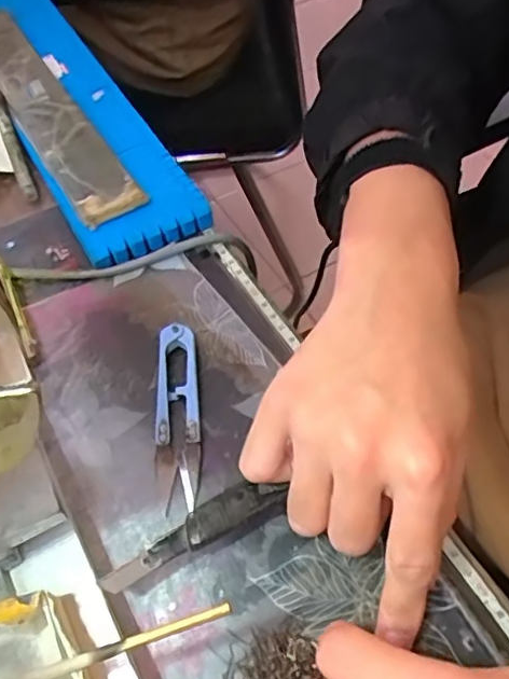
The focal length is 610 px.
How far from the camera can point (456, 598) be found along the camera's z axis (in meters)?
0.259

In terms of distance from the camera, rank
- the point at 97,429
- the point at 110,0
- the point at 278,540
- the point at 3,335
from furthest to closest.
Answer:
1. the point at 110,0
2. the point at 97,429
3. the point at 278,540
4. the point at 3,335

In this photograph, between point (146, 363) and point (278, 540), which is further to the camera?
point (146, 363)

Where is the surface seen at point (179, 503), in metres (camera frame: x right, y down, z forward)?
(-0.036, 0.079, 0.290)

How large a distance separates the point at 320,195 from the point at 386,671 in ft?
0.823

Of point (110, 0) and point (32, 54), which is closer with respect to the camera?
point (32, 54)

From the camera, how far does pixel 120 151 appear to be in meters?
0.422

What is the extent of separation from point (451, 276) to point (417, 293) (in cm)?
1.9

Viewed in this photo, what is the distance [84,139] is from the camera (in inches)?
16.73

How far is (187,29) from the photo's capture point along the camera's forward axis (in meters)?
0.744

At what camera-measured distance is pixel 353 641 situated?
0.200 m

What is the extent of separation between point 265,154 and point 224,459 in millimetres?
656

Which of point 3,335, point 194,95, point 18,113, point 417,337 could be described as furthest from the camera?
point 194,95

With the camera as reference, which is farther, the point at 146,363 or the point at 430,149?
the point at 146,363

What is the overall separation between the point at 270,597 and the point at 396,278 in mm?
150

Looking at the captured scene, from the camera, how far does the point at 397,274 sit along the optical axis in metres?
0.269

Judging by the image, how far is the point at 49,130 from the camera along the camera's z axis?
0.429 metres

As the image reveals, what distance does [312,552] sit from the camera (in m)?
0.274

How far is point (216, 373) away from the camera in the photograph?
333 millimetres

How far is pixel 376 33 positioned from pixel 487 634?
0.307 meters

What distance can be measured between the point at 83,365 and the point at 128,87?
53.0cm

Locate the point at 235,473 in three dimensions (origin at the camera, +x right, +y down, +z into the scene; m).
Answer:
(-0.009, 0.067, 0.299)

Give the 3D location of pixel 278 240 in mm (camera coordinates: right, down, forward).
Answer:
(47, -187, 1199)
